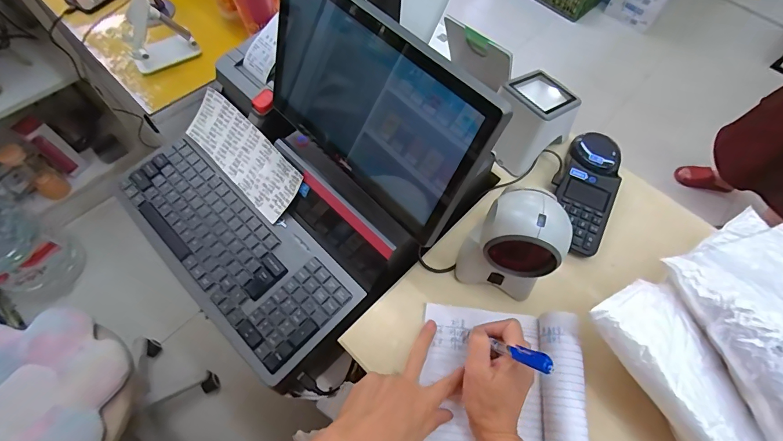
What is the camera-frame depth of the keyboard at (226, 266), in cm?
52.9
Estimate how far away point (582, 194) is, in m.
0.55
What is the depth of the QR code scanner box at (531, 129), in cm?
55.6
